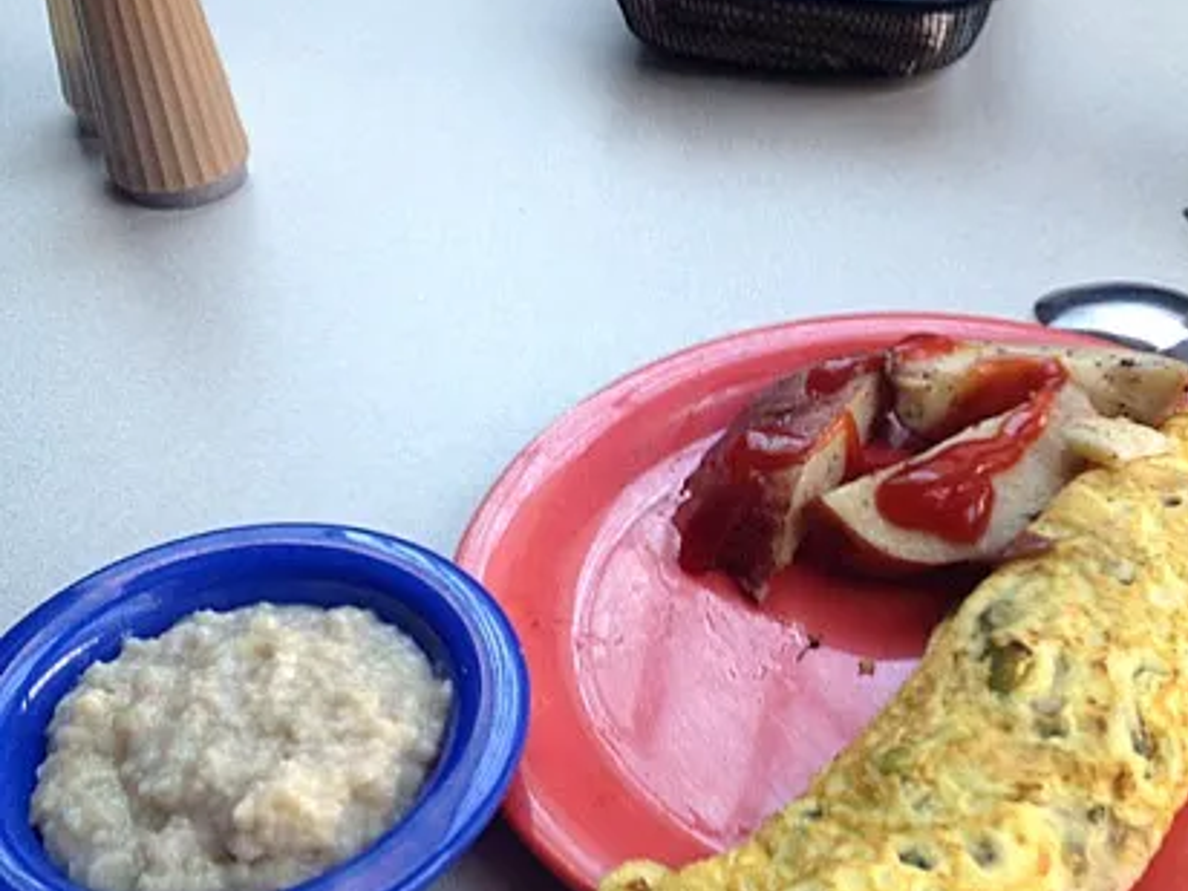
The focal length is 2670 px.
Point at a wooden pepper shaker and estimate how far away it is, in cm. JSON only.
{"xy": [154, 61], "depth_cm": 86.0}
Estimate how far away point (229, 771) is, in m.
0.645
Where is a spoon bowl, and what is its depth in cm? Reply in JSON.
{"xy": [1140, 318], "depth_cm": 82.2}
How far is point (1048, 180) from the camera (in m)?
0.900
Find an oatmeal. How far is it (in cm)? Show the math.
Location: (237, 754)
Endpoints: (36, 826), (445, 681)
Size in pixels = sqrt((445 - 36)**2 + (826 - 681)**2) = 434 px
Physical size ~ 10.6 cm
Depth = focal length * physical size / size in pixels = 2670 * 10.6 / 434 = 65.2 cm
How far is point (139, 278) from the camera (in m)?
0.871
